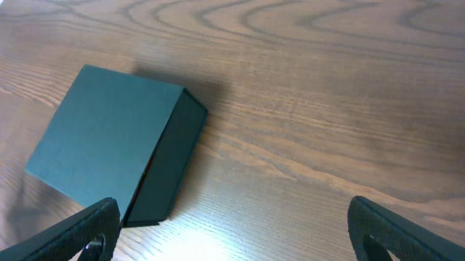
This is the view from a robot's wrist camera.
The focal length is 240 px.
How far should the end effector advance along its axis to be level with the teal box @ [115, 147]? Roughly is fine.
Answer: 8 in in the pointing direction.
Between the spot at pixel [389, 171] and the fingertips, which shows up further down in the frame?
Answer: The fingertips are further down in the frame.
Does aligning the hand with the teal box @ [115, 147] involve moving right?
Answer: No.
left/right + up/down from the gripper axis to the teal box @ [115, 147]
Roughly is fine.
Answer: It's 6 in to the left and 3 in down.
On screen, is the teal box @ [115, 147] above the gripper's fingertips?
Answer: Yes.
